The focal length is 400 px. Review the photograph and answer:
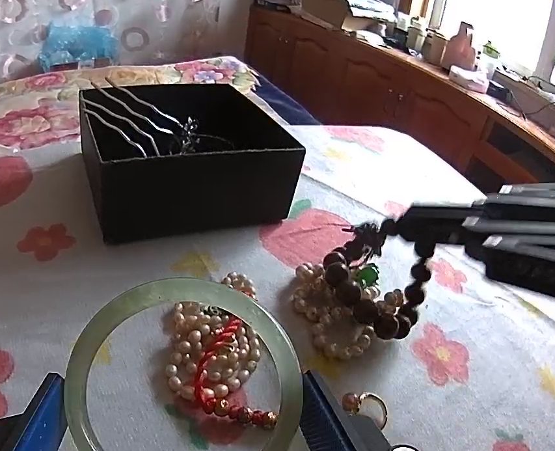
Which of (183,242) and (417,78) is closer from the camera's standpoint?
(183,242)

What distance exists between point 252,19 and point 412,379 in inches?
92.13

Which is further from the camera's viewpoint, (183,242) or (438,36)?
(438,36)

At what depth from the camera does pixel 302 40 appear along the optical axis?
1.880m

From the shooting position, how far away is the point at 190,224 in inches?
9.62

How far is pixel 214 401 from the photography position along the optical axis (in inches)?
6.12

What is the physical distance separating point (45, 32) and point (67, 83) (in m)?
0.814

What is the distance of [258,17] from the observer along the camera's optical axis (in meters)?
2.102

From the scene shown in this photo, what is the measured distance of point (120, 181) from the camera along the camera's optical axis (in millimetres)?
201

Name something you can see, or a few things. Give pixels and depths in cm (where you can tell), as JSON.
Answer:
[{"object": "wooden cabinet", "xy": [413, 87], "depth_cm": 143.6}, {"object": "pearl strand", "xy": [335, 334]}, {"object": "pale green jade bangle", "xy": [81, 373]}, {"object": "black open box", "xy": [192, 188], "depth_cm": 22.8}, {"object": "bracelet", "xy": [371, 299]}, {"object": "small gold ring", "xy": [371, 406]}]

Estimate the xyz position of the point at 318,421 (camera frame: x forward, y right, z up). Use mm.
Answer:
(98, 13, -51)

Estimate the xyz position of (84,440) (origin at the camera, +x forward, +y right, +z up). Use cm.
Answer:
(8.9, -5.1, -5.9)

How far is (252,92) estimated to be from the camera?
1.341 meters

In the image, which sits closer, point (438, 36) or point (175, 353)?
point (175, 353)

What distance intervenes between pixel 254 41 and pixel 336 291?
7.458 feet

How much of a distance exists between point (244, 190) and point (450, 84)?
1342mm

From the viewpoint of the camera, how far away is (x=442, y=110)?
1.354m

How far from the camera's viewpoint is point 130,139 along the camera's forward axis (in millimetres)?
266
